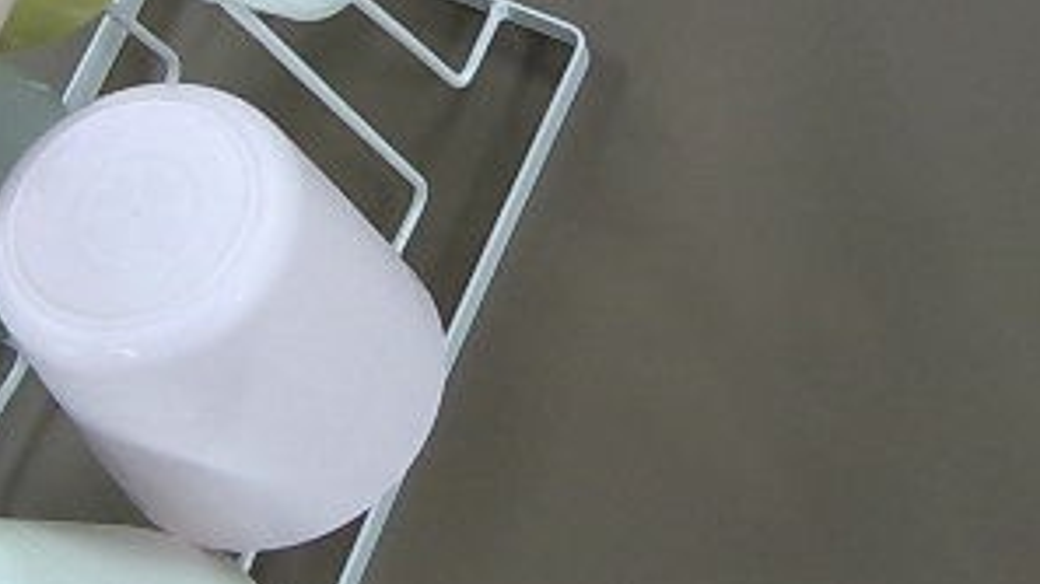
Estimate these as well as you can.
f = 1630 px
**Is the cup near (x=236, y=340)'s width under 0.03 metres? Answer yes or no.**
no

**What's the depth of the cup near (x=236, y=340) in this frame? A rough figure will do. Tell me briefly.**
Seen from the camera, the cup near (x=236, y=340) lies at a depth of 28 centimetres.

